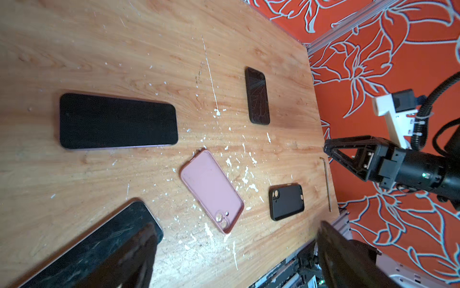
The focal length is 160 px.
> What's the left-right separation from the fingertips to the black phone case at [286, 205]? Measure in millimetres. A rough figure will do. Number only. Use signs: + is right.
151
> What's the forward offset of the black phone case at [286, 205] from the fingertips along the tool axis? Measure in millimetres. A rough figure will do. Number only.
261
